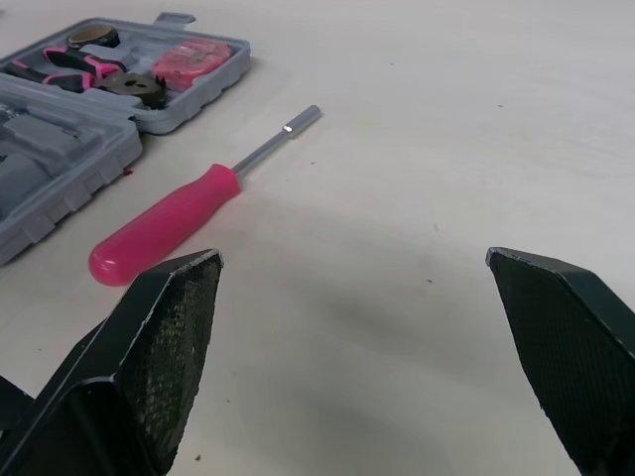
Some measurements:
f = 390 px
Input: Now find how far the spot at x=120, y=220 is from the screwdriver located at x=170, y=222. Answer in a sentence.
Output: As the crow flies, the screwdriver located at x=170, y=222 to the spot at x=120, y=220 is 0.039 meters.
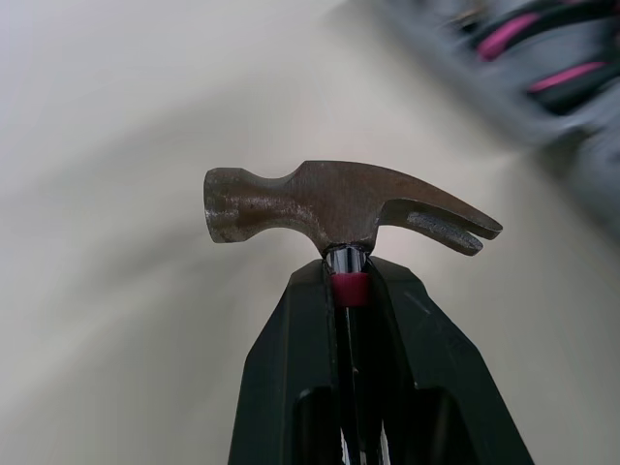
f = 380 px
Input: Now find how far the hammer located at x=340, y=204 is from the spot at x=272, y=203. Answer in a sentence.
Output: As the crow flies, the spot at x=272, y=203 to the hammer located at x=340, y=204 is 0.017 meters.
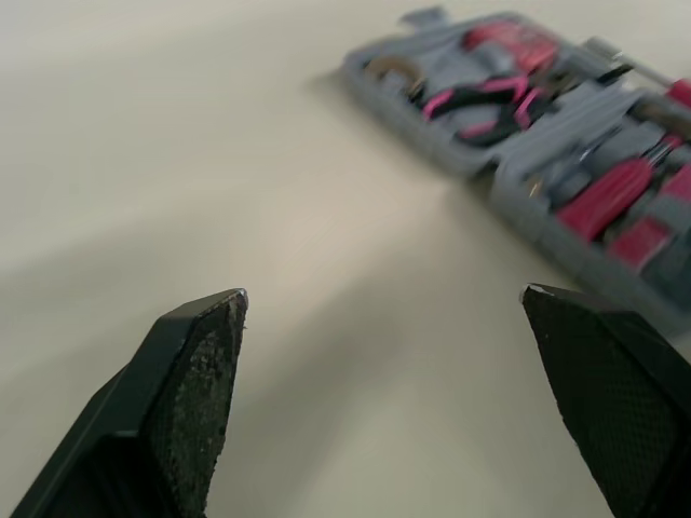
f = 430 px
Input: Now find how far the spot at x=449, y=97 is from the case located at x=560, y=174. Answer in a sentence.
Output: As the crow flies, the case located at x=560, y=174 to the spot at x=449, y=97 is 0.078 meters.
